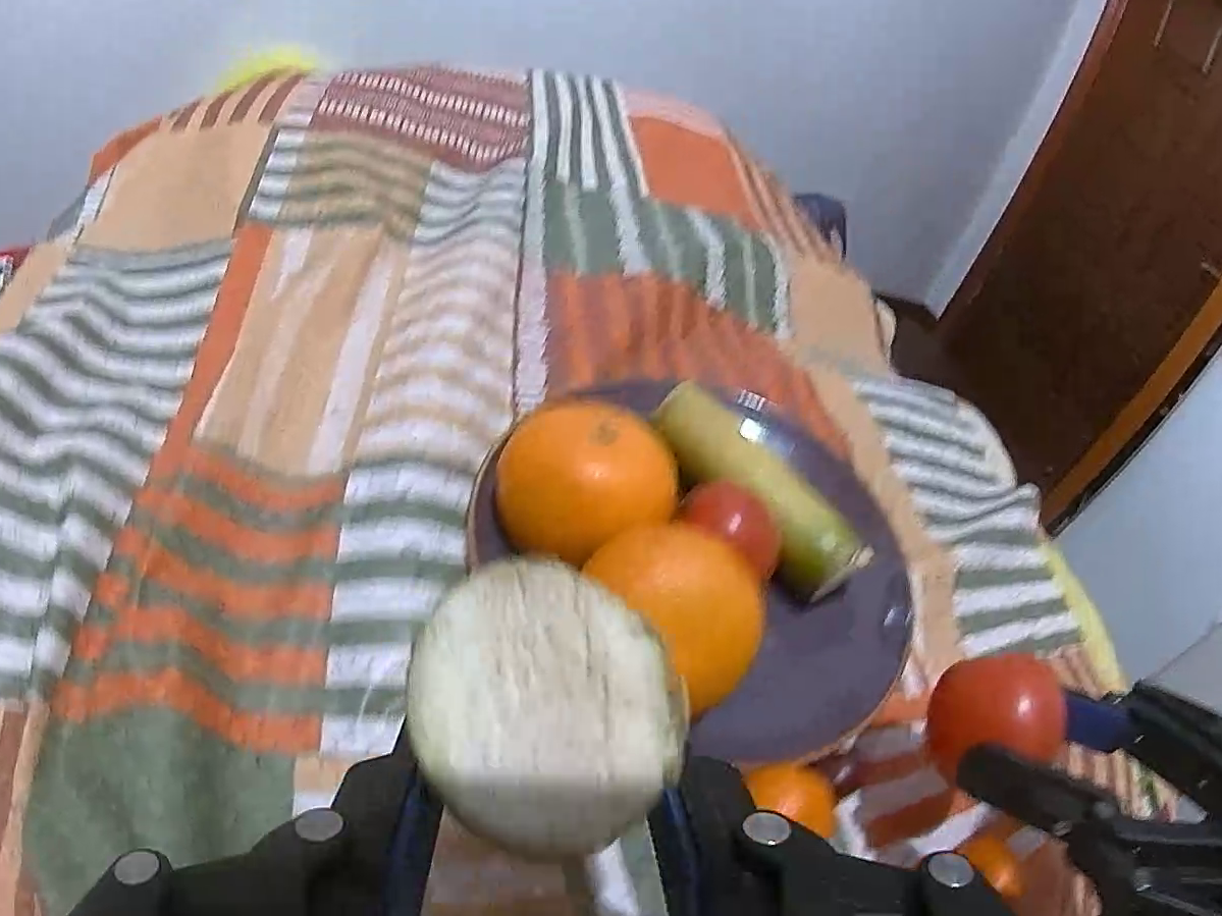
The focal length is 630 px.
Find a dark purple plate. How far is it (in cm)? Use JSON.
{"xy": [831, 657], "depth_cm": 23.5}
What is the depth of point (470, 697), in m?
0.099
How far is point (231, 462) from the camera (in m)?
0.230
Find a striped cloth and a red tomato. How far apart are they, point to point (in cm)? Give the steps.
Striped cloth: pixel (112, 588), depth ≈ 18.8 cm
Red tomato: pixel (724, 510), depth ≈ 22.2 cm
Difference in the image plane ≈ 22.4 cm
Depth difference = 22.2 - 18.8 = 3.4 cm
Total distance = √(difference in the image plane² + depth difference²) = √(22.4² + 3.4²) = 22.7 cm
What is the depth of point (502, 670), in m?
0.101
